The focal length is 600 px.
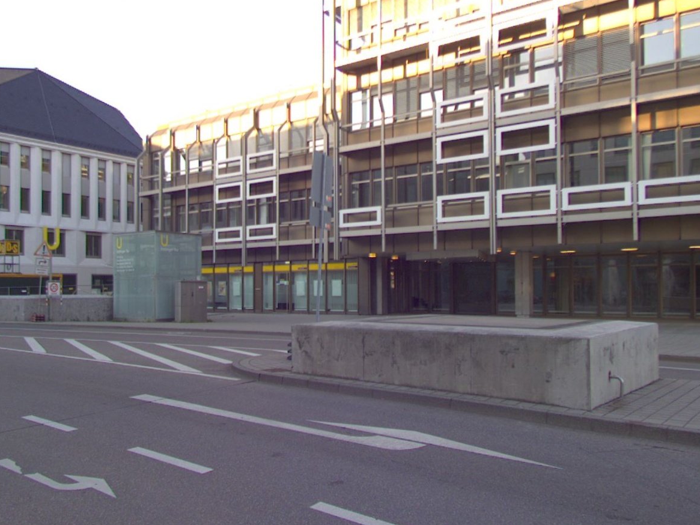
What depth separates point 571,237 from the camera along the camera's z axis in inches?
976

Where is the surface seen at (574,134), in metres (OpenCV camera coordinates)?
(8.69, -4.86, 24.88)

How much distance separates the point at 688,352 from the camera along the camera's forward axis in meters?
14.5

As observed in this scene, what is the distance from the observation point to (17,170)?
43.4 m

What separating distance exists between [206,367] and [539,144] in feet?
64.2

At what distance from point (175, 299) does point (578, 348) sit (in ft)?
76.4

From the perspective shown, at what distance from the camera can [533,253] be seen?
28.8 meters

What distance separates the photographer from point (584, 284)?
41.6 meters

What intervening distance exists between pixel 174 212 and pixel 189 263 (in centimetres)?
1321

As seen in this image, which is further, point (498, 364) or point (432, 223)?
point (432, 223)

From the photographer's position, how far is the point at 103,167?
49868mm

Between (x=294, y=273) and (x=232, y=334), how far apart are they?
1510 cm

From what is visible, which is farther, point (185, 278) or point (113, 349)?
point (185, 278)

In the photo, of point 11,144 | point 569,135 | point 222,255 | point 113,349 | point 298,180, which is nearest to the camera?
point 113,349

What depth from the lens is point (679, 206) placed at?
23.0 meters

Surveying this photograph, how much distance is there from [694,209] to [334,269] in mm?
17176

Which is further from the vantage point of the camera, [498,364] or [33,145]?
[33,145]

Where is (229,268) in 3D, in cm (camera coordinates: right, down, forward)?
(-770, 39, 3775)

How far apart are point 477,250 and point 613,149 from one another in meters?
6.34

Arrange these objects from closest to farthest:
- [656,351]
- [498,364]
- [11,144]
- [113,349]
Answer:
[498,364]
[656,351]
[113,349]
[11,144]

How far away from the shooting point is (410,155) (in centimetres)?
2846

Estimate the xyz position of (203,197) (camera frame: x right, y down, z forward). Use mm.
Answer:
(-9660, -4163, 38756)

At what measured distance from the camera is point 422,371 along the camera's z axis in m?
7.19
